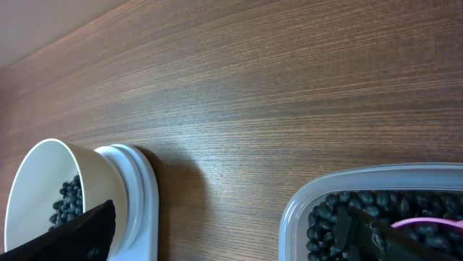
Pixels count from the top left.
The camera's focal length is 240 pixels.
> Please state the horizontal and vertical adjustment that aligns the gripper's axis with the pink scoop. Report lengths in centimeters. Round it.
The move is 11 centimeters to the right and 4 centimeters down.
> The bowl at column 56, row 159 sits on which side of the fingers, left or right?
I'd say left.
> How far must the jaws travel forward to reach the level of the pink scoop in centimeters? Round it.
Still 4 centimeters.
